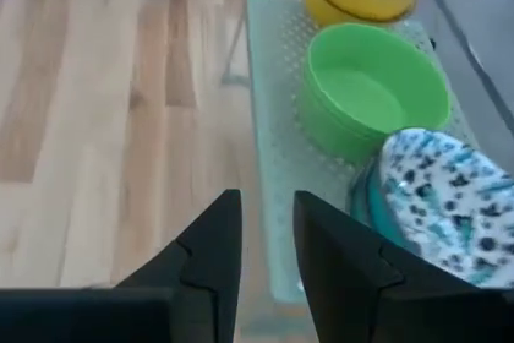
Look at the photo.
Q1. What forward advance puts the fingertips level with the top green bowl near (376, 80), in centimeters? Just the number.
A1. 27.0

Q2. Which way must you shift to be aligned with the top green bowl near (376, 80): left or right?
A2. right

